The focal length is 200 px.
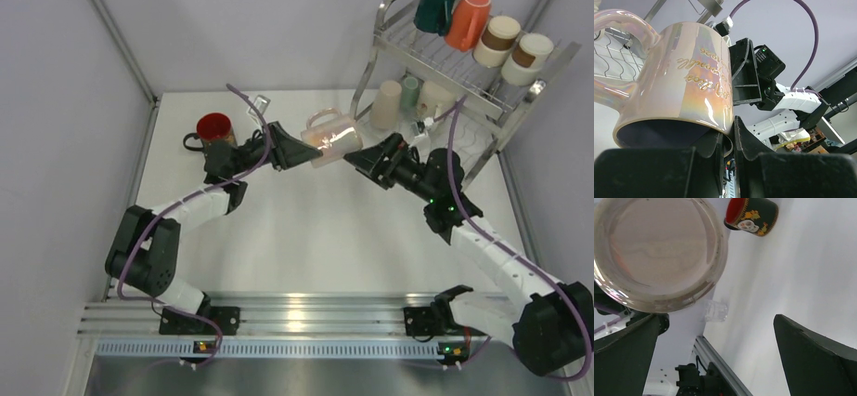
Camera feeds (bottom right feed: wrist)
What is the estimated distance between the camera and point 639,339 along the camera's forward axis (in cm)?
11.1

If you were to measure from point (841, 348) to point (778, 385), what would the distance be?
37.1cm

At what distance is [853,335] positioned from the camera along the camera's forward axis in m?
0.301

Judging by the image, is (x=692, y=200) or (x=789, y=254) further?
(x=789, y=254)

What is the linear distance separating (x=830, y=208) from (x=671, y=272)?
396mm

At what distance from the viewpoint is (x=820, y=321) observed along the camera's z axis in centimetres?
35.7

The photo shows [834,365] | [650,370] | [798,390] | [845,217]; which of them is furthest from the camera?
[650,370]

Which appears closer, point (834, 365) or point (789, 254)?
point (834, 365)

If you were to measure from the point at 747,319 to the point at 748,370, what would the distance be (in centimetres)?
13.5

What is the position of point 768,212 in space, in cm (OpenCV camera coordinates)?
(11.5, -22.6, 51.4)

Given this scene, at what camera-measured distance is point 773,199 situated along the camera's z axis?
56.2cm

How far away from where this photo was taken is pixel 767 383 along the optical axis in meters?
0.442

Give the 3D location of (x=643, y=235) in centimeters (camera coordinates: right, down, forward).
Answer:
(-4.8, -3.6, 11.1)

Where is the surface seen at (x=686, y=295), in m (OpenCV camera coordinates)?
(-0.022, -0.001, 0.109)

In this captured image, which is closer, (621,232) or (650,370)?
(621,232)

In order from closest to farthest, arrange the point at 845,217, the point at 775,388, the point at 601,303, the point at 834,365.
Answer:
the point at 834,365 → the point at 601,303 → the point at 845,217 → the point at 775,388

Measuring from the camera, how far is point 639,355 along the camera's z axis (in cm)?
11.1

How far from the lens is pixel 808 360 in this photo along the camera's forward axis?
96 millimetres

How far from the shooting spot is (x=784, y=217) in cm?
50.3

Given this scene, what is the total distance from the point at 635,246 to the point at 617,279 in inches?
0.85

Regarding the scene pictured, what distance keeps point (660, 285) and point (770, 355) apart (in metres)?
0.393

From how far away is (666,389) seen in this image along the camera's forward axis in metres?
0.513

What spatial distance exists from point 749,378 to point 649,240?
1.542ft
